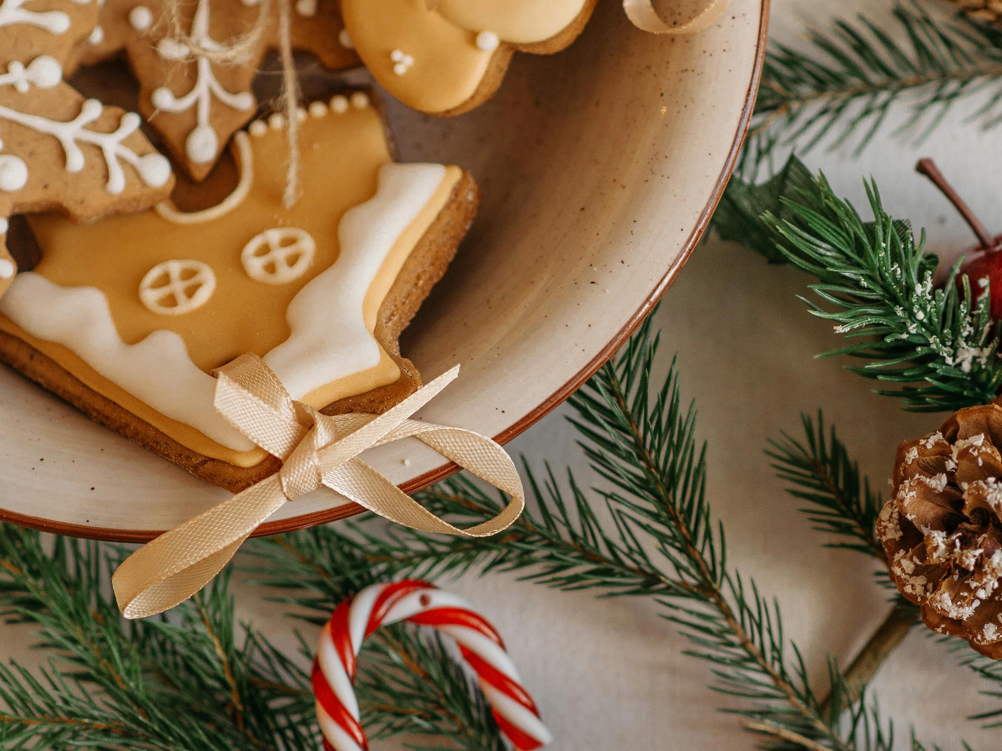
What is the Euclidean distance between point (625, 256) and the house-shaped gingerbread cookie located at (241, 288)?
=> 0.08 m.
The house-shaped gingerbread cookie located at (241, 288) — depth?
=> 0.37 m.
How far away does point (625, 256) sit from the point where this was shot?
=> 0.35 m.
how far is point (210, 22) from point (36, 741) in real life
=> 0.15 m.
How far back from the lens is point (236, 710)?
=> 0.39 m.
What depth would a depth sensor at the camera report for point (36, 741)?
=> 0.38 m.
How far does the camera sit from point (210, 22)?
=> 0.38 m.
